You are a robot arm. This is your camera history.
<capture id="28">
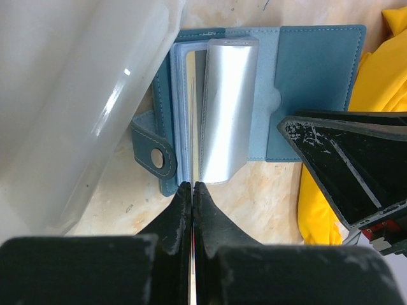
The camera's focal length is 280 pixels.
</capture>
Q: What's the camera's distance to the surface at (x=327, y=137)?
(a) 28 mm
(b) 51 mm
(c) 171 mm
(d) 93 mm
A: (c) 171 mm
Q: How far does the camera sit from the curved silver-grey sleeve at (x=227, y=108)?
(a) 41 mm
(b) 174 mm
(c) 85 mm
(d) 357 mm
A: (b) 174 mm
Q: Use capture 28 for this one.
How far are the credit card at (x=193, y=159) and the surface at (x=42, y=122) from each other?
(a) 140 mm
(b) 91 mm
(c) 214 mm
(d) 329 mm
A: (b) 91 mm
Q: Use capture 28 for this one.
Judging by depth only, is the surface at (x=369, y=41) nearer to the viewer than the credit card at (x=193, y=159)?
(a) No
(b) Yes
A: (a) No
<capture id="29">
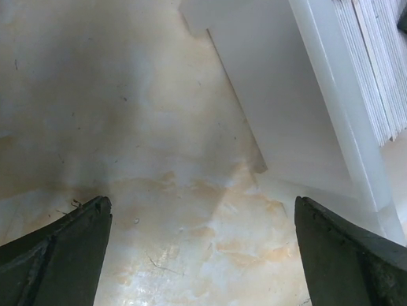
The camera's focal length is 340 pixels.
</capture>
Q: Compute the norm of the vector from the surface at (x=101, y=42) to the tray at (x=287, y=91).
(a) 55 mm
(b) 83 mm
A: (b) 83 mm
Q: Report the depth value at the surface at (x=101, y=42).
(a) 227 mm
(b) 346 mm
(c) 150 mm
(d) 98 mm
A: (c) 150 mm
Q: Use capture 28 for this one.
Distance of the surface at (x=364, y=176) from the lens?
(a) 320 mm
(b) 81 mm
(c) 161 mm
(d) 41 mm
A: (c) 161 mm
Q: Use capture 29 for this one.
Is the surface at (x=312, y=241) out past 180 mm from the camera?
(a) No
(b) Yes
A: (a) No
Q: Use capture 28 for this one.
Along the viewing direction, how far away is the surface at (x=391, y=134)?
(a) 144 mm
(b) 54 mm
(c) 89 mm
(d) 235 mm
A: (a) 144 mm
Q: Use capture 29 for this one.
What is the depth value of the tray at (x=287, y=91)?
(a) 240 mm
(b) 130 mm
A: (b) 130 mm
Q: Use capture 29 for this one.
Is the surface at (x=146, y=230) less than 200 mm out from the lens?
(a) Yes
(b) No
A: (a) Yes
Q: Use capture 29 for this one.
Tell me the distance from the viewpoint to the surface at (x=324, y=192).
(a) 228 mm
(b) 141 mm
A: (b) 141 mm
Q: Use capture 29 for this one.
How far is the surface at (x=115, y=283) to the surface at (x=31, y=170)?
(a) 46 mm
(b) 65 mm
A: (b) 65 mm
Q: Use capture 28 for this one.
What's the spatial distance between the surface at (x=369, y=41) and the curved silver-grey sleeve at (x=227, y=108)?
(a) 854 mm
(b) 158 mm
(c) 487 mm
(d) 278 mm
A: (d) 278 mm
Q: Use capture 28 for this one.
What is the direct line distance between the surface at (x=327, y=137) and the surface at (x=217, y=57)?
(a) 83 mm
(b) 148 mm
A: (a) 83 mm
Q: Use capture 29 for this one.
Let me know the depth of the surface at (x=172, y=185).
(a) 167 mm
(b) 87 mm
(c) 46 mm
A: (a) 167 mm
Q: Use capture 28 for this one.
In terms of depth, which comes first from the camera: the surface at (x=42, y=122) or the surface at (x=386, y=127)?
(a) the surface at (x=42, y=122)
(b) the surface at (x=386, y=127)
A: (a) the surface at (x=42, y=122)
